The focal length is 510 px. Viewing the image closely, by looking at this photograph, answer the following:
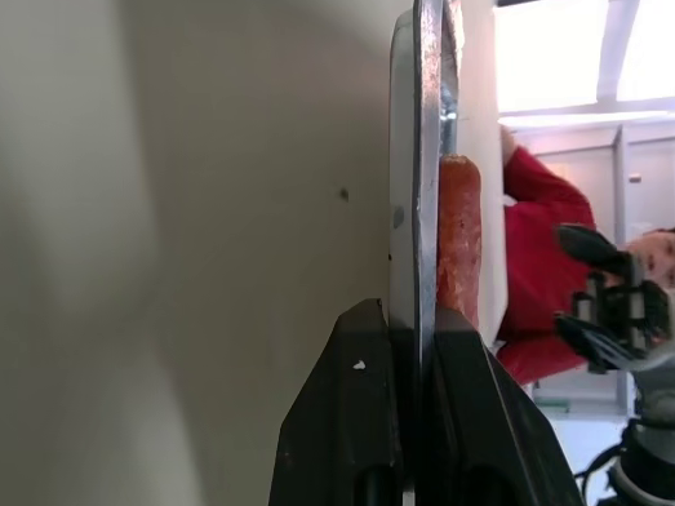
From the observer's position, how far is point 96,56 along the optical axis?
0.08 meters

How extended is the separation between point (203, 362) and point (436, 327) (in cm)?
4.8

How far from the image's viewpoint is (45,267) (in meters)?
0.07

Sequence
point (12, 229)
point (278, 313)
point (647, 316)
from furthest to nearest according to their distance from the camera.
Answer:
point (647, 316) > point (278, 313) > point (12, 229)

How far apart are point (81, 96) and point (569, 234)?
1.129 feet

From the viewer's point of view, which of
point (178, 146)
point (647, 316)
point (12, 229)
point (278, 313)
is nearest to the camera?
point (12, 229)

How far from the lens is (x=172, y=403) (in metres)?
0.09

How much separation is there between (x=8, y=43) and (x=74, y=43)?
0.43 inches

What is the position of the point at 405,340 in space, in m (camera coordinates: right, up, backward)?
(0.010, -0.013, -0.075)

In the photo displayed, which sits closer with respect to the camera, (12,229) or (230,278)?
(12,229)

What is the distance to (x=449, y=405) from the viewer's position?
6.4 cm

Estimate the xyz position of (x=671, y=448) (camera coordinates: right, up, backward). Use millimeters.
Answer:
(267, -157, -392)

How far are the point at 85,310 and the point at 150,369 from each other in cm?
1.7

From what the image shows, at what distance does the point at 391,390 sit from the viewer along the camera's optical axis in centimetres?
6.6

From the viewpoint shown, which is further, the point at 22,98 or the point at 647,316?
the point at 647,316

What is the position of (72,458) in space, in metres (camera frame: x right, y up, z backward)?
(-0.038, -0.030, -0.073)

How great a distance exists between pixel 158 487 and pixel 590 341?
1.089ft

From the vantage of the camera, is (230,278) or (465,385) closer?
(465,385)

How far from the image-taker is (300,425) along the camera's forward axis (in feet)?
0.21

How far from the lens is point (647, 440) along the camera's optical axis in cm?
40.3

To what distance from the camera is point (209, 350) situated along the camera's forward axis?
0.334ft

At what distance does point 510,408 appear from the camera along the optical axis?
0.211ft

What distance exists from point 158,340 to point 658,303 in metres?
0.35
